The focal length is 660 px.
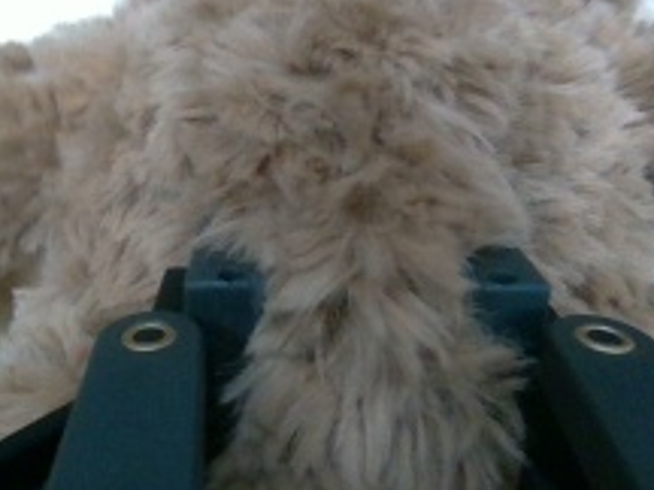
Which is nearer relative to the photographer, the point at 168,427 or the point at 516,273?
the point at 168,427

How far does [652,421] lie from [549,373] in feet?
0.043

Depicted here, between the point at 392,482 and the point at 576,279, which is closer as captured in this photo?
the point at 392,482

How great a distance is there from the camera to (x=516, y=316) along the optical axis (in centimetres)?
8.2

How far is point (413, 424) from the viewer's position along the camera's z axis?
0.254 feet

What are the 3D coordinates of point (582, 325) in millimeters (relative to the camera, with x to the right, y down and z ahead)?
(30, 9, 80)

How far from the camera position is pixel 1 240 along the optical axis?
0.142m

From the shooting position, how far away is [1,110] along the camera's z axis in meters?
0.131

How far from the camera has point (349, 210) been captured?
8.6 cm

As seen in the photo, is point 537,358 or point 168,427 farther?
point 537,358

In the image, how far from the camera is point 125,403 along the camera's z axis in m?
0.063

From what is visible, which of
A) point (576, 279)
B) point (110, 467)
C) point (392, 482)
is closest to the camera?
point (110, 467)

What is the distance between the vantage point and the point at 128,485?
5.4 cm

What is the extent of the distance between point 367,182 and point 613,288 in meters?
0.039

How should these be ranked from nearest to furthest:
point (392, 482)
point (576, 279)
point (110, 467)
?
1. point (110, 467)
2. point (392, 482)
3. point (576, 279)

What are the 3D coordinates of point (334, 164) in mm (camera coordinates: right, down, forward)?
(1, -11, 88)

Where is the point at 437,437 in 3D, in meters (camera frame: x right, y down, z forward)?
(0.012, 0.022, 0.078)

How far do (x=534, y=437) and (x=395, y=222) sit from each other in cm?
3.0

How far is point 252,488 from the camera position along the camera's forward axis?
7.6cm

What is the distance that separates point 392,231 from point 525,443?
1.14 inches

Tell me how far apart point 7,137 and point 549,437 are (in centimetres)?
11.5

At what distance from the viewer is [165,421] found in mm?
61
